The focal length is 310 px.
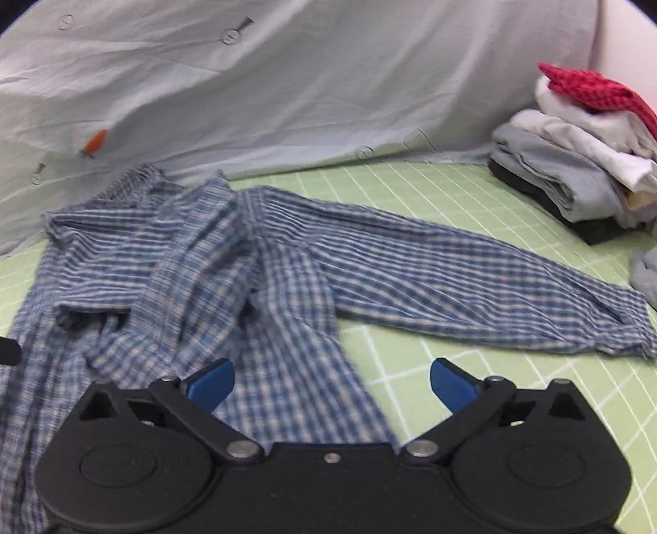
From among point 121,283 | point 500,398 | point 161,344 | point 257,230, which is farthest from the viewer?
point 257,230

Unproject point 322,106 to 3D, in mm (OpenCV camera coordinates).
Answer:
(-21, -282, 429)

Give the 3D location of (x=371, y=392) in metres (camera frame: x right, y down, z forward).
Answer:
(0.023, 0.071, 0.191)

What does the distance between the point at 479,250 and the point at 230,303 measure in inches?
9.12

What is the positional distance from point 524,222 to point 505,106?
26.7cm

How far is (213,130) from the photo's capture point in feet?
1.357

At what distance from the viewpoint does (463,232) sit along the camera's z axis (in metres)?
0.291

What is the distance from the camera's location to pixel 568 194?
1.004 ft

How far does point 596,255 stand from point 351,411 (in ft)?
1.259

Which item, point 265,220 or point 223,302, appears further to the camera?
point 265,220

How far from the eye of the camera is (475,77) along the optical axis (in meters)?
0.388

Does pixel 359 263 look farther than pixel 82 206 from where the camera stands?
No

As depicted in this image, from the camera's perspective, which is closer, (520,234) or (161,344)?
(161,344)

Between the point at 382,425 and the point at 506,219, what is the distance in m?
0.327

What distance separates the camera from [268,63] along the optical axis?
0.365 meters

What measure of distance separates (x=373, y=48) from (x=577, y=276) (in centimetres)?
42.8

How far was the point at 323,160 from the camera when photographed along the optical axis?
1.508ft

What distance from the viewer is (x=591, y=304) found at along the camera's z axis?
0.723ft

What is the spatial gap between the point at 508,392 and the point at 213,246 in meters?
0.207

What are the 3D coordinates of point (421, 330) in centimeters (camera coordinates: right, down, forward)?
(6.4, 3.4, 21.9)

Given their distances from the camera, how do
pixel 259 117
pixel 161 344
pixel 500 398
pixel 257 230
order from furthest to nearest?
pixel 259 117
pixel 257 230
pixel 161 344
pixel 500 398

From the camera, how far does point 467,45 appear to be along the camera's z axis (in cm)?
35.3

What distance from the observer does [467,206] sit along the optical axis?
14.95 inches
